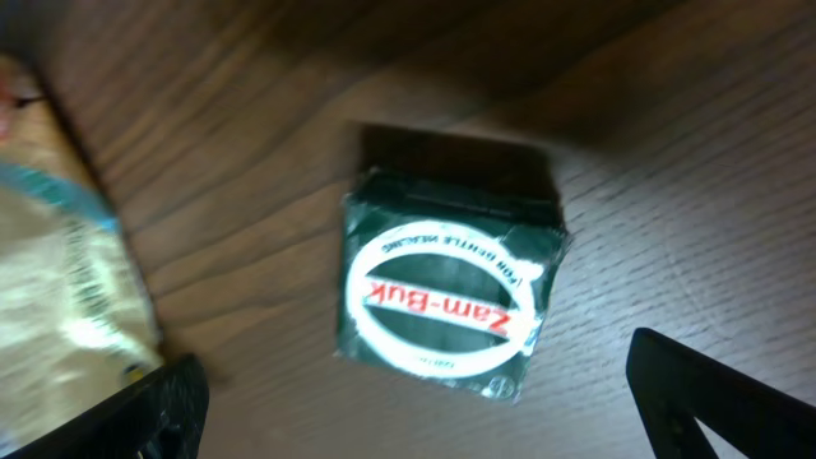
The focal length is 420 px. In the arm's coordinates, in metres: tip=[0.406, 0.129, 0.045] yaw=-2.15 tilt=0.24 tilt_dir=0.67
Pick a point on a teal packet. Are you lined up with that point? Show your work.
Teal packet: pixel (454, 249)
Spot straight below the gripper: (426, 314)
Error right in the picture ≈ 0.007 m
Error up in the picture ≈ 0.022 m
Picture right, in the arm's axes = (cos(yaw), sin(yaw)) = (cos(-2.15), sin(-2.15)) = (-0.547, -0.837)
Picture up, in the arm's axes = (-sin(yaw), cos(yaw)) = (0.837, -0.547)
Move = error right × picture right + error up × picture up = 0.007 × (-0.547, -0.837) + 0.022 × (0.837, -0.547) = (0.015, -0.018) m
Goal = tip + move = (0.406, 0.129) + (0.015, -0.018) = (0.421, 0.111) m
Length of the move = √(0.015² + (-0.018)²) = 0.023 m
Lined up (within 0.02 m)? 0.023 ≥ 0.02, so no
